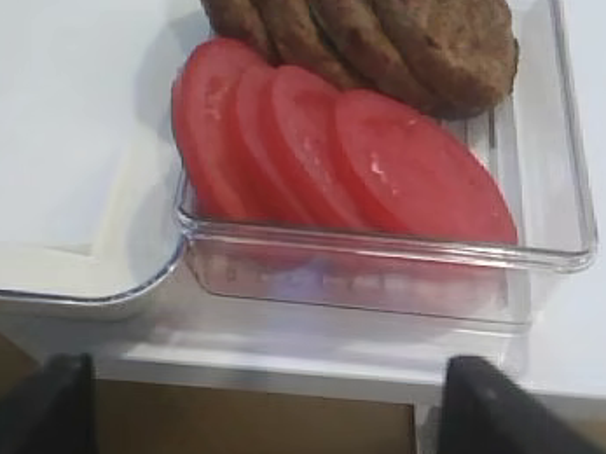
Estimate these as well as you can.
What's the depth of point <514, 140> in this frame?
about 36 centimetres

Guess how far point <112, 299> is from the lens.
about 27 centimetres

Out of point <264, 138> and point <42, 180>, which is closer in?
point <264, 138>

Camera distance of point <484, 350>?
about 30 centimetres

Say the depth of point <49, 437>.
about 10 centimetres

